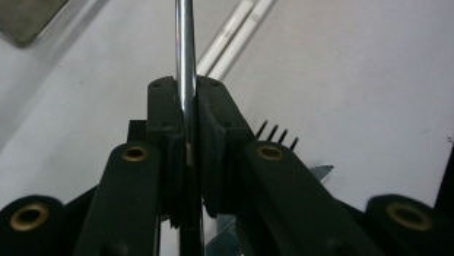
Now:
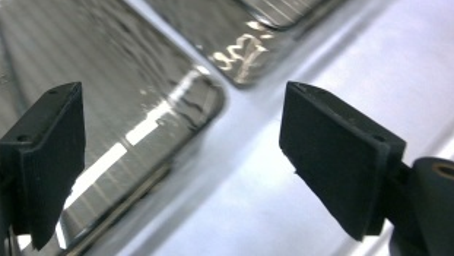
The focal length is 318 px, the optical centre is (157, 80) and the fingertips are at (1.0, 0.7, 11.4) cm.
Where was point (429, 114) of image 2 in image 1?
[205, 20]
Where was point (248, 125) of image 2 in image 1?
[32, 79]
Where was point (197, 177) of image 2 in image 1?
out of view
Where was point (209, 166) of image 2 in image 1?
out of view
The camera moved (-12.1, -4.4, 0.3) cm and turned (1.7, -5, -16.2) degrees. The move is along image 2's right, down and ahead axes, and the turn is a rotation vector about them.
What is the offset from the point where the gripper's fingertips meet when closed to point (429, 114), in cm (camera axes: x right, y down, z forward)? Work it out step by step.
In image 1: (205, 20)
Lens distortion: small
Without the rotation = (205, 20) rotated by (-1.7, 5, 16.2) degrees = (247, 48)
Parallax in x = 247 - 429 = -182 px
Pixels from centre = 247 - 157 = 90 px
Depth = (focal length * move right - pixels from centre * move ahead) / parallax = (318 * (-12.1) - 90 * 0.3) / (-182) = (-3847.8 - 27) / (-182) = -3874.8 / (-182) = 21.3 cm
Right of the camera: about 18.5 cm
Down from the camera: about 2.3 cm
From the fingertips = (right, down, depth) - fingertips = (18.5, 2.3, 21.3) - (1.0, 0.7, 11.4) = (17.5, 1.6, 9.9) cm
Would closing now pinch that exact spot? no
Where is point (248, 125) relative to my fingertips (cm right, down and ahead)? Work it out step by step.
In image 1: (32, 79)
Lens distortion: small
Without the rotation = (32, 79) rotated by (-1.7, 5, 16.2) degrees = (67, 58)
Parallax in x = 67 - 248 = -181 px
Pixels from centre = 67 - 157 = -90 px
Depth = (focal length * move right - pixels from centre * move ahead) / parallax = (318 * (-12.1) - (-90) * 0.3) / (-181) = (-3847.8 - (-27)) / (-181) = -3820.8 / (-181) = 21.1 cm
Right of the camera = (x - centre x) * depth / focal length = (248 - 157) * 21.1 / 318 = 6.0 cm
Down from the camera = (y - centre y) * depth / focal length = (125 - 80) * 21.1 / 318 = 3.0 cm
From the fingertips = (right, down, depth) - fingertips = (6.0, 3.0, 21.1) - (1.0, 0.7, 11.4) = (5.0, 2.3, 9.7) cm
Would closing now pinch that exact spot? no
